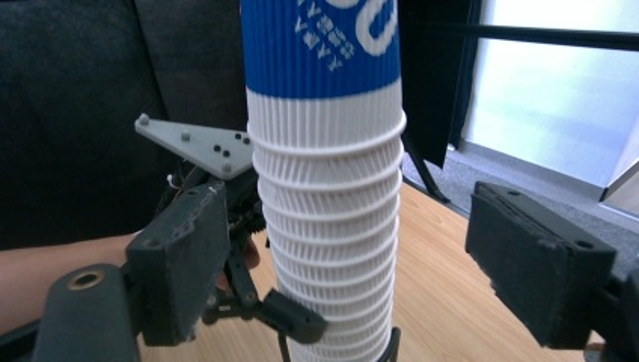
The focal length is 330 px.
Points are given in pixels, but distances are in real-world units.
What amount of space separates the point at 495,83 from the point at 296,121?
6.083ft

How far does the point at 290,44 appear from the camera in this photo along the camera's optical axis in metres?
0.119

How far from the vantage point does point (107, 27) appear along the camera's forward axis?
3.295 ft

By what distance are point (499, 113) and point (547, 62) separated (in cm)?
32.8

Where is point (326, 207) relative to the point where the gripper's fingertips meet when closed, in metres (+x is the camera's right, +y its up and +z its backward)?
(-0.005, -0.006, -0.036)

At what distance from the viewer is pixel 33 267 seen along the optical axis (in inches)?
11.13

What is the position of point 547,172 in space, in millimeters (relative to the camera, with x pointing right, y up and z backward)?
(1139, 39, -1617)

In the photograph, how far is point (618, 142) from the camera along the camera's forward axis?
4.442 feet

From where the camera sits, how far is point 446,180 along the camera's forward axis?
182.4cm

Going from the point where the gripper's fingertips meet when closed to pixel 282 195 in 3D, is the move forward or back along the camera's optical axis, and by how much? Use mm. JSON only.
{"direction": "forward", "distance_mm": 39}

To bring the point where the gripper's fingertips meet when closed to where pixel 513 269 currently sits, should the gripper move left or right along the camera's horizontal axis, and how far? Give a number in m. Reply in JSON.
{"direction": "right", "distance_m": 0.037}

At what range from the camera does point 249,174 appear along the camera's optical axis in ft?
0.679

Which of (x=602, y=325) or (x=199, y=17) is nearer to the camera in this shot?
(x=602, y=325)

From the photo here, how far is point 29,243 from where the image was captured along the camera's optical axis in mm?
1103

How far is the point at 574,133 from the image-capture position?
1.464m

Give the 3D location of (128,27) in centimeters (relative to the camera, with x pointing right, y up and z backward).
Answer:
(-60.8, 48.8, -104.0)

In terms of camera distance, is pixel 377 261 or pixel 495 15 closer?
pixel 377 261

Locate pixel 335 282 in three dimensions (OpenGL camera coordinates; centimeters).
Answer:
(0.9, -5.4, -17.3)

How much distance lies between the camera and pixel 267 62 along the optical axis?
4.99 inches

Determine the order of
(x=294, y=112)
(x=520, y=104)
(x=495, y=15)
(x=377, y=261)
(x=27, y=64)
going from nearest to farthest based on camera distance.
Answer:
(x=294, y=112)
(x=377, y=261)
(x=27, y=64)
(x=495, y=15)
(x=520, y=104)

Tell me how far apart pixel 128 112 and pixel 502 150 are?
5.838 feet

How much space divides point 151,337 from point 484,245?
8.3cm

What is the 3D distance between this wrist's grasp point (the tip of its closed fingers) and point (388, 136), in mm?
43

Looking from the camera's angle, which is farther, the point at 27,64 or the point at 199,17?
the point at 199,17

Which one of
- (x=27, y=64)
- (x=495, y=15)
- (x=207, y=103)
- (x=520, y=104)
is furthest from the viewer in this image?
(x=520, y=104)

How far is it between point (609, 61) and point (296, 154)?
66.20 inches

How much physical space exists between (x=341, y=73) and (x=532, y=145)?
6.097ft
